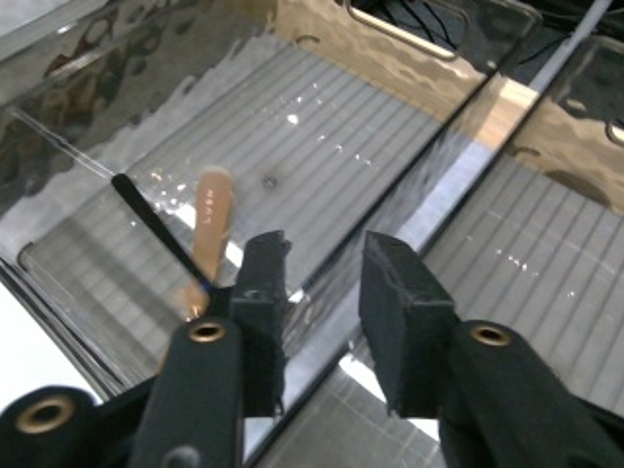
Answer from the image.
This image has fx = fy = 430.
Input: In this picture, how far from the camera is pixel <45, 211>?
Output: roughly 22.1 centimetres
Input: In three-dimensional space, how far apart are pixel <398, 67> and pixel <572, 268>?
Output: roughly 16.3 centimetres
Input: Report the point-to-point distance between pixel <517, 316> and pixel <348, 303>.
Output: roughly 8.4 centimetres
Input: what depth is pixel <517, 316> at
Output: roughly 21.6 centimetres
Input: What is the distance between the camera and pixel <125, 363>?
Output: roughly 19.3 centimetres
